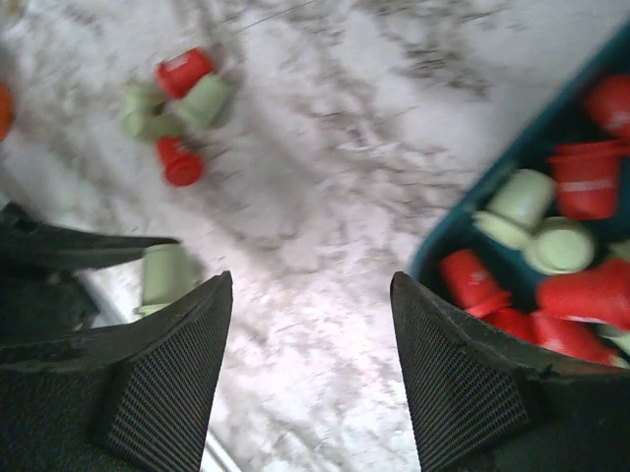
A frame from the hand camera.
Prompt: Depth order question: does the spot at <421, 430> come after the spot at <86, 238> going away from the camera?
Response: No

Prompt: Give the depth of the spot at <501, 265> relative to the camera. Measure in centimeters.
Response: 25.8

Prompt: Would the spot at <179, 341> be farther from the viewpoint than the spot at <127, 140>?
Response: No

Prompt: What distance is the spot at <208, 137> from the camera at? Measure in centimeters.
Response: 35.7

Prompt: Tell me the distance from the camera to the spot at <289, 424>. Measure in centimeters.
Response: 34.3

